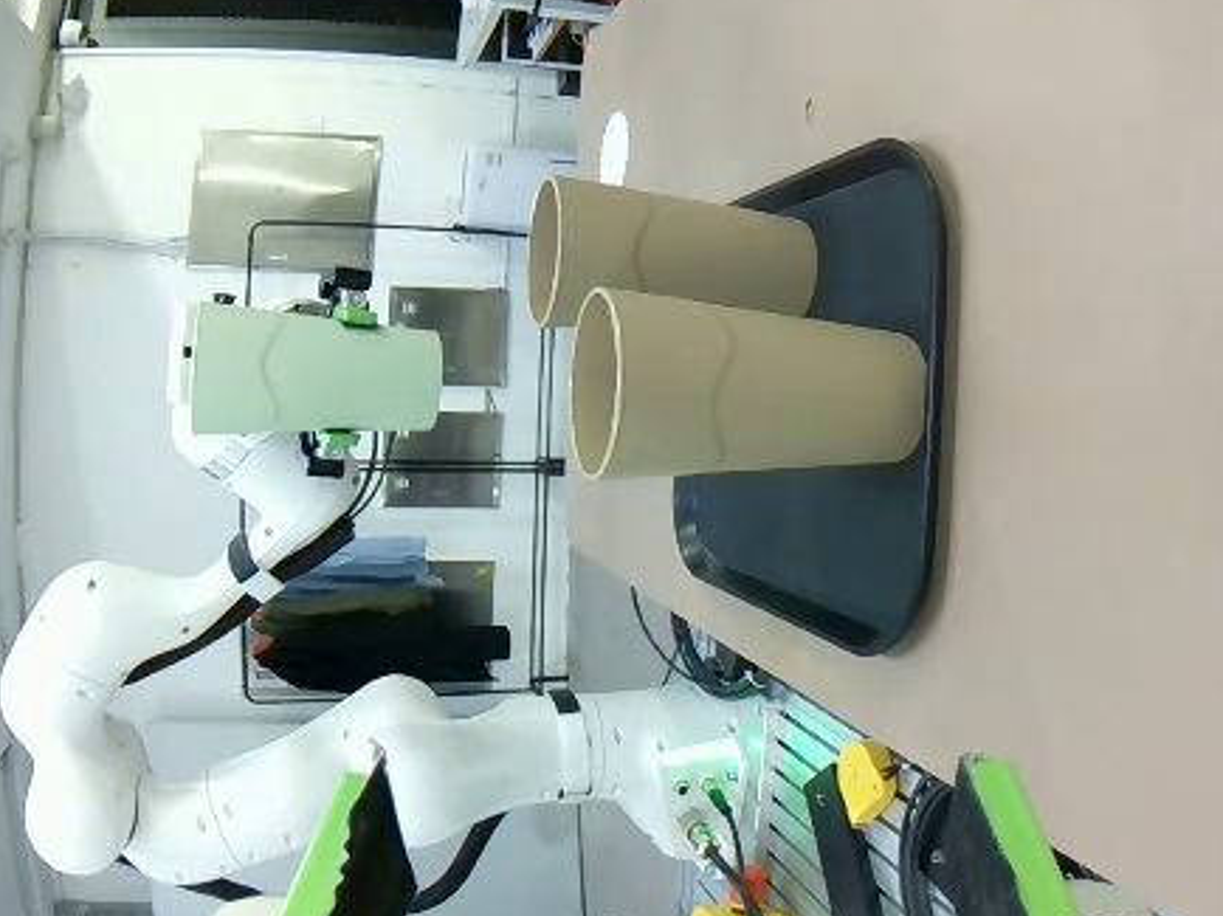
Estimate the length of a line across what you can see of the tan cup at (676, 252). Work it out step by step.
Physical span ≈ 16.9 cm
Edge pixels: (531, 252), (815, 252)
Span in pixels = 815 - 531 = 284 px
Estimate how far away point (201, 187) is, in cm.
401.0
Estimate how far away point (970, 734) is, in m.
0.44
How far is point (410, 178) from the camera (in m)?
4.29
